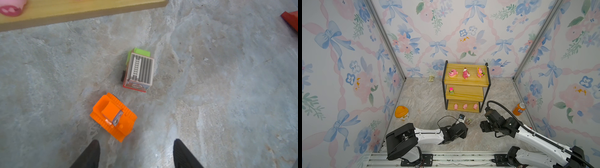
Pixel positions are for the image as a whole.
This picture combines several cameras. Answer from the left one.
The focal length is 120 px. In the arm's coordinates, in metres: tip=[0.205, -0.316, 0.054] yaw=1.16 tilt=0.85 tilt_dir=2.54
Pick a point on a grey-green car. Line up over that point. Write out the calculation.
Grey-green car: at (139, 70)
Where the gripper would land: (126, 140)
Offset right in the image ≈ 0.006 m
Offset up in the image ≈ 0.061 m
Image right, in the arm's axes = (cos(yaw), sin(yaw)) = (cos(1.16), sin(1.16)) = (0.399, 0.917)
Image up, in the arm's axes = (-sin(yaw), cos(yaw)) = (-0.917, 0.399)
Move = offset right · image right + offset up · image up = 0.006 · (0.399, 0.917) + 0.061 · (-0.917, 0.399) = (-0.054, 0.030) m
Target = tip + move = (0.205, -0.316) + (-0.054, 0.030) = (0.151, -0.286) m
Distance to move = √((-0.054)² + 0.030²) = 0.062 m
Already lined up (within 0.02 m)? 0.062 ≥ 0.02, so no
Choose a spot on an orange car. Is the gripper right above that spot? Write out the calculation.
Orange car: at (113, 117)
Where the gripper would land: (126, 140)
Offset right in the image ≈ -0.017 m
Offset up in the image ≈ 0.020 m
Image right, in the arm's axes = (cos(yaw), sin(yaw)) = (cos(1.16), sin(1.16)) = (0.399, 0.917)
Image up, in the arm's axes = (-sin(yaw), cos(yaw)) = (-0.917, 0.399)
Move = offset right · image right + offset up · image up = -0.017 · (0.399, 0.917) + 0.020 · (-0.917, 0.399) = (-0.025, -0.008) m
Target = tip + move = (0.205, -0.316) + (-0.025, -0.008) = (0.180, -0.324) m
Distance to move = √((-0.025)² + (-0.008)²) = 0.026 m
Lined up (within 0.02 m)? 0.026 ≥ 0.02, so no
